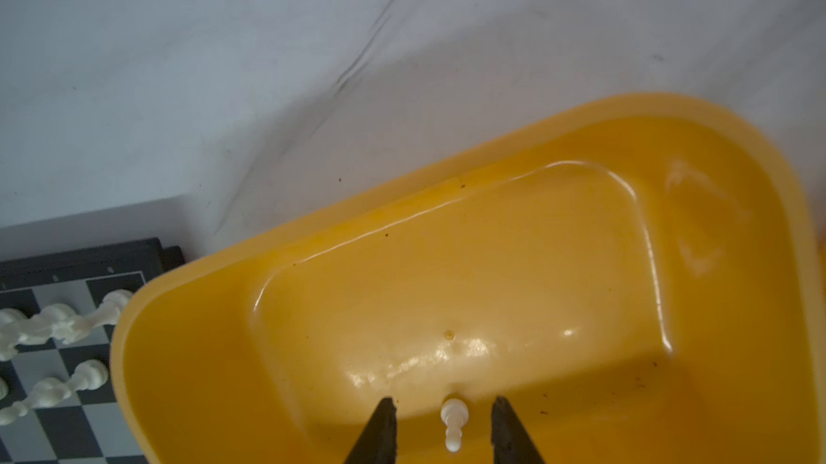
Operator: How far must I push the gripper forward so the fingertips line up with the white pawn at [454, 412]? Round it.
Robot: Around 6 centimetres
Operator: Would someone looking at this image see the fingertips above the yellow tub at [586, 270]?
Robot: No
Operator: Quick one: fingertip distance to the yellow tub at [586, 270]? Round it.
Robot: Around 11 centimetres
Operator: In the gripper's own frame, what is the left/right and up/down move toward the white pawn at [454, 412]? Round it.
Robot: Right by 1 centimetre; down by 8 centimetres
